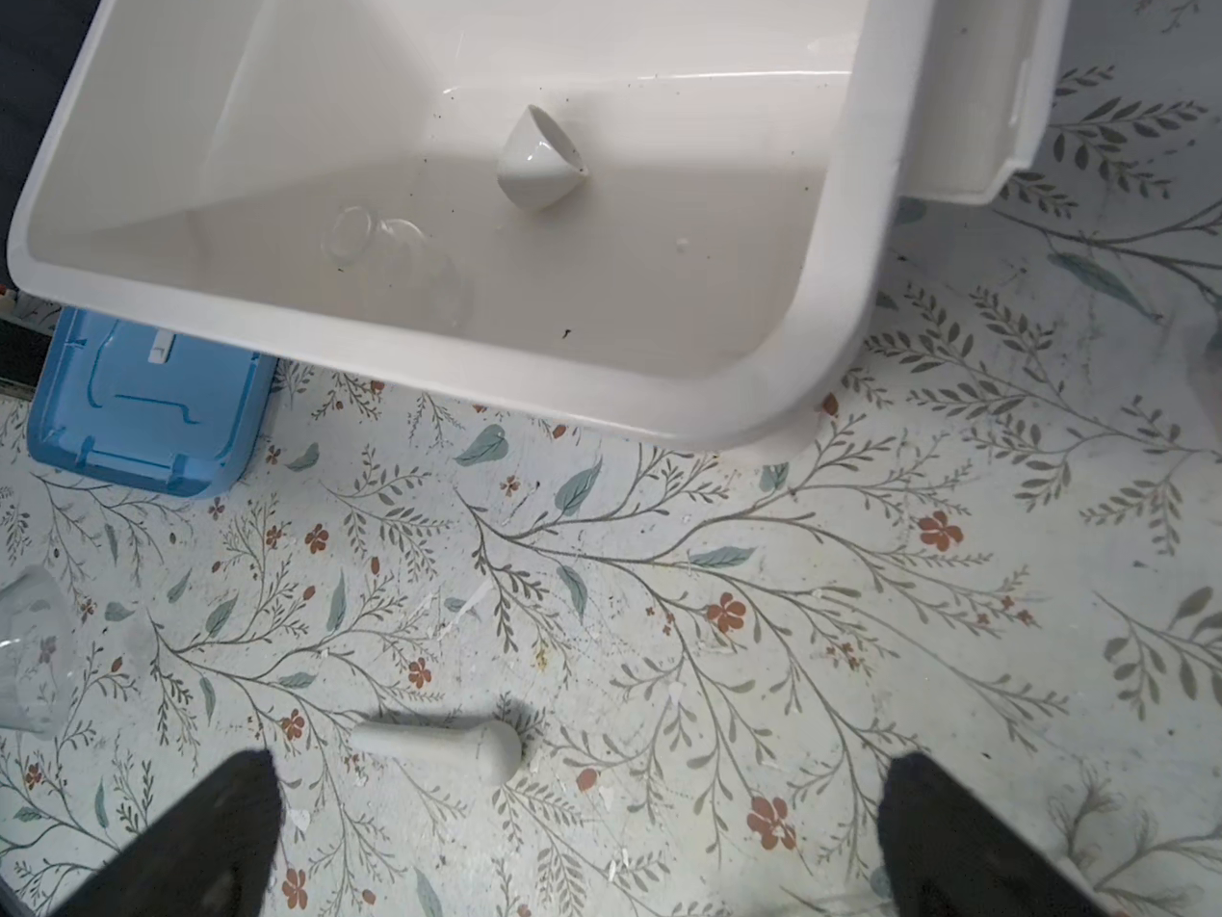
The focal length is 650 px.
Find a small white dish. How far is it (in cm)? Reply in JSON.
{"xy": [540, 163], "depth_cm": 33.5}
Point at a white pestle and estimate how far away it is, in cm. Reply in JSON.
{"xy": [482, 749], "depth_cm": 28.8}
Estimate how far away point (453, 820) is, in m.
0.310
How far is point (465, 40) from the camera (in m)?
0.377
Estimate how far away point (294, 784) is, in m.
0.352
